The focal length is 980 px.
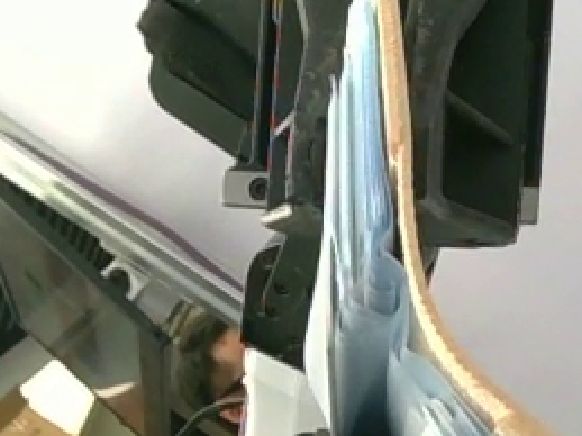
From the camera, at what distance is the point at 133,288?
0.818 metres

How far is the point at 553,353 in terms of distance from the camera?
729 millimetres

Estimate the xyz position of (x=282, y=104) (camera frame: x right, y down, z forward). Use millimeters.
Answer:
(-2, -26, 240)

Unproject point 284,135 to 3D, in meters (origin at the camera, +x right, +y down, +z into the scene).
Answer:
(-0.001, -0.018, 0.229)

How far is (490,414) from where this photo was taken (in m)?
0.111

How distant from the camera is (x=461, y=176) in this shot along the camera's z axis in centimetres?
22.3

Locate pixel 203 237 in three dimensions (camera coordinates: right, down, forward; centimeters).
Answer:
(-7.1, 1.8, 81.6)

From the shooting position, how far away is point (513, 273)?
71.7 cm

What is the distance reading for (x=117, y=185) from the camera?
83.1 centimetres

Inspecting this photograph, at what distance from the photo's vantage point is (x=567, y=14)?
2.067 ft

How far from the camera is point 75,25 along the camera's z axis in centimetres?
78.2

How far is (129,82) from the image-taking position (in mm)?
784
